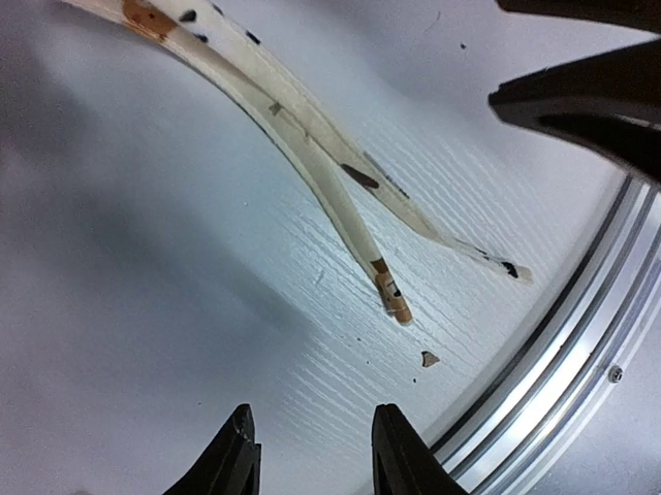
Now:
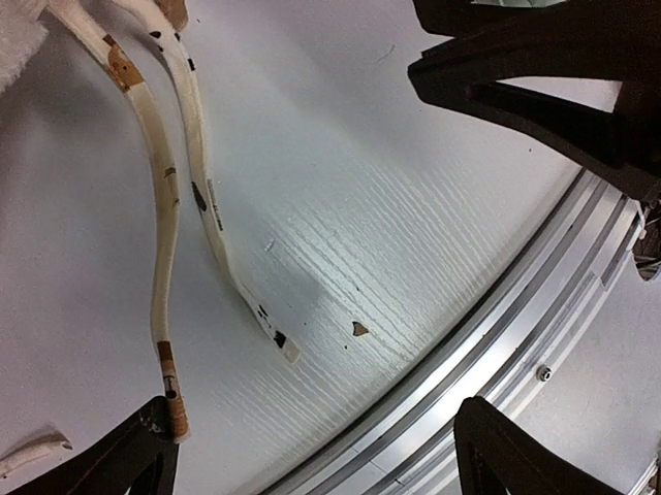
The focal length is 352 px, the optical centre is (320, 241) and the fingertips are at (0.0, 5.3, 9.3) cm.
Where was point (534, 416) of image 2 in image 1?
[603, 417]
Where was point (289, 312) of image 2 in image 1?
[349, 352]
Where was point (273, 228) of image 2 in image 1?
[321, 255]
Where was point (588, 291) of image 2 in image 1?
[656, 279]
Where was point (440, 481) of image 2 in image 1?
[519, 490]
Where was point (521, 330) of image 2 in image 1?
[595, 333]
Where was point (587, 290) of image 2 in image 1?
[654, 278]
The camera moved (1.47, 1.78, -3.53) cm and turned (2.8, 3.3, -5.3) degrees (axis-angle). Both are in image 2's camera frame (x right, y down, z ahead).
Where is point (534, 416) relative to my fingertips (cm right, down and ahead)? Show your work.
In image 1: (603, 417)
Lens distortion: too large to triangulate
Estimated depth ≈ 20.8 cm
Right of the camera ≈ 16.1 cm
Down from the camera ≈ 13.1 cm
From the fingertips = (right, down, depth) - fingertips = (16.1, 13.1, 20.8) - (0.0, 5.3, 9.3) = (16.1, 7.8, 11.5) cm
If I closed now, would that point be between the fingertips? no
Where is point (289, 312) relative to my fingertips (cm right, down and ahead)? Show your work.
In image 1: (349, 352)
Lens distortion: small
Corrected for the turn = (349, 352) rotated by (-2.8, -3.3, 5.3) degrees = (318, 372)
Shift in y = 372 - 312 = 60 px
Pixels from centre = 372 - 241 = 131 px
Depth = (focal length * move down - pixels from centre * move ahead) / shift = (352 * 1.78 - 131 * (-3.53)) / 60 = (626.56 - (-462.43)) / 60 = 1088.99 / 60 = 18.1 cm
Right of the camera = (x - centre x) * depth / focal length = (289 - 320) * 18.1 / 352 = -1.6 cm
Down from the camera = (y - centre y) * depth / focal length = (312 - 241) * 18.1 / 352 = 3.7 cm
From the fingertips = (right, down, depth) - fingertips = (-1.6, 3.7, 18.1) - (0.0, 5.3, 9.3) = (-1.6, -1.6, 8.8) cm
If I closed now, would that point be between the fingertips? no
